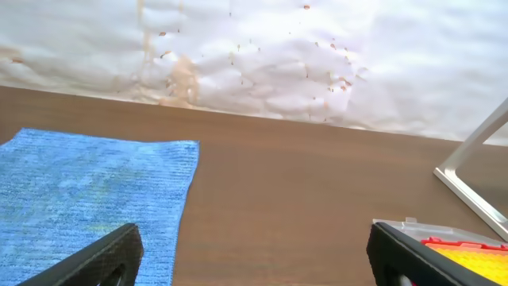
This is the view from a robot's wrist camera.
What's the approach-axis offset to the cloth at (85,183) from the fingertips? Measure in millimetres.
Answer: 208 millimetres
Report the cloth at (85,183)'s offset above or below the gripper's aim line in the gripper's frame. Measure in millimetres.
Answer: Down 134 millimetres
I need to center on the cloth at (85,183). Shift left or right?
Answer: Left
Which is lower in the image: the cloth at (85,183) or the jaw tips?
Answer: The jaw tips
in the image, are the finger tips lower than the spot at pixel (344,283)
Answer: No
